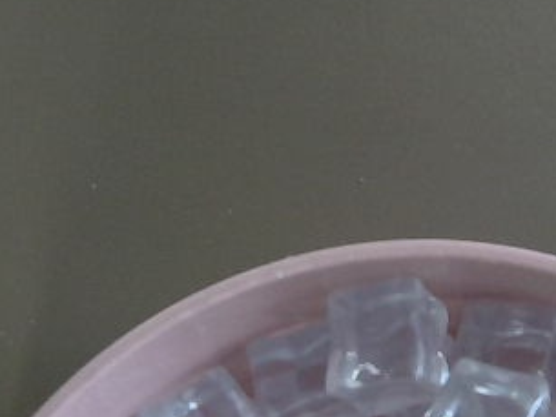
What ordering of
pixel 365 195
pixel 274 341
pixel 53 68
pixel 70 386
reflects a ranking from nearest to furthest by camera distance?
pixel 70 386, pixel 274 341, pixel 365 195, pixel 53 68

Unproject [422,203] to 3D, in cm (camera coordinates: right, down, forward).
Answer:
(4.6, -0.2, 26.5)

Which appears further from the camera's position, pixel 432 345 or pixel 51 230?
pixel 51 230

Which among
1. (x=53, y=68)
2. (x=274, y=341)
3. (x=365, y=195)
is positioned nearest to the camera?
(x=274, y=341)

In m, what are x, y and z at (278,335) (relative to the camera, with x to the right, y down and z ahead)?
(0.000, 0.030, 0.196)

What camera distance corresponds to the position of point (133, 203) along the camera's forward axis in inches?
10.96

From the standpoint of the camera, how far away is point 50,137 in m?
0.286

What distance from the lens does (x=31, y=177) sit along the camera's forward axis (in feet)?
0.934

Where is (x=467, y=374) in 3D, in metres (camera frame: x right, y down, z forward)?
(0.041, 0.036, 0.179)

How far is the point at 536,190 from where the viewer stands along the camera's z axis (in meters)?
0.261

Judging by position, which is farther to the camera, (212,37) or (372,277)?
(212,37)

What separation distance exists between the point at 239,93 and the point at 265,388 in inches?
4.42

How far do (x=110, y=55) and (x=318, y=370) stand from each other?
0.142 metres

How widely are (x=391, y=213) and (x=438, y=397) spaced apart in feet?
0.312

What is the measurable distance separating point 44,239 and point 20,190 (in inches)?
0.73

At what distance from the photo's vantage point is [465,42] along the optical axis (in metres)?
0.272

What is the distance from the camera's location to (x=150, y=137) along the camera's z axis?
281mm

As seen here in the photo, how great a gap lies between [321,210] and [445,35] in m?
0.071

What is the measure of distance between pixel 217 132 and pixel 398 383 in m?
0.124

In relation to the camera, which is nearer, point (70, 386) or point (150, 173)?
point (70, 386)

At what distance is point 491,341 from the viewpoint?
18.6cm

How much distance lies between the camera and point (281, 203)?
0.891ft

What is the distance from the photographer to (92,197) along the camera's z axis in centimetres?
28.1
